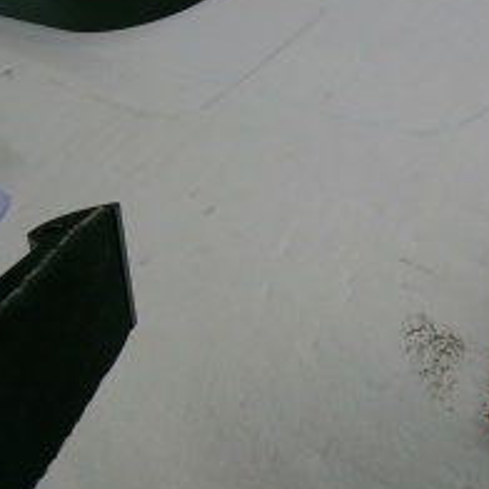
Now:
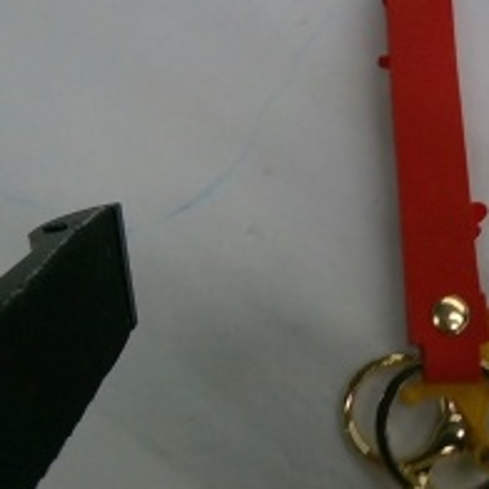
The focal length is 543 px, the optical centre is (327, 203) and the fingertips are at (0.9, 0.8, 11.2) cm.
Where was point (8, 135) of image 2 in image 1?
[358, 103]
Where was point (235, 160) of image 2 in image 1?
out of view
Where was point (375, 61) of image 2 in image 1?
out of view
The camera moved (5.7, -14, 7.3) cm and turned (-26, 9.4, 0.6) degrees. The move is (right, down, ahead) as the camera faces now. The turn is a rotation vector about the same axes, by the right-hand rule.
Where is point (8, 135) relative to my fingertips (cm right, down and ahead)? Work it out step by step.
In image 1: (358, 103)
Lens distortion: small
Without the rotation = (358, 103) rotated by (26, -9.4, -0.6) degrees = (261, -200)
Disparity in y = -200 - 135 = -335 px
Pixels from centre = -200 - 203 = -403 px
Depth = (focal length × move down - pixels from centre × move ahead) / disparity = (543 × (-14) - (-403) × 7.3) / (-335) = (-7602 - (-2941.9)) / (-335) = -4660.1 / (-335) = 13.9 cm
Right of the camera = (x - centre x) × depth / focal length = (8 - 327) × 13.9 / 543 = -8.2 cm
Down from the camera = (y - centre y) × depth / focal length = (135 - 203) × 13.9 / 543 = -1.7 cm
Offset = (right, down, depth) - fingertips = (-8.2, -1.7, 13.9) - (0.9, 0.8, 11.2) = (-9.1, -2.5, 2.7) cm
Between the fingers? no
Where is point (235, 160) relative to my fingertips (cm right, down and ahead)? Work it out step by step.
In image 1: out of view, so can't triangulate
Depth ≈ 13.6 cm
Right of the camera = (x - centre x) × depth / focal length = (235 - 327) × 13.6 / 543 = -2.3 cm
Down from the camera = (y - centre y) × depth / focal length = (160 - 203) × 13.6 / 543 = -1.1 cm
Offset = (right, down, depth) - fingertips = (-2.3, -1.1, 13.6) - (0.9, 0.8, 11.2) = (-3.2, -1.9, 2.4) cm
Between the fingers? no
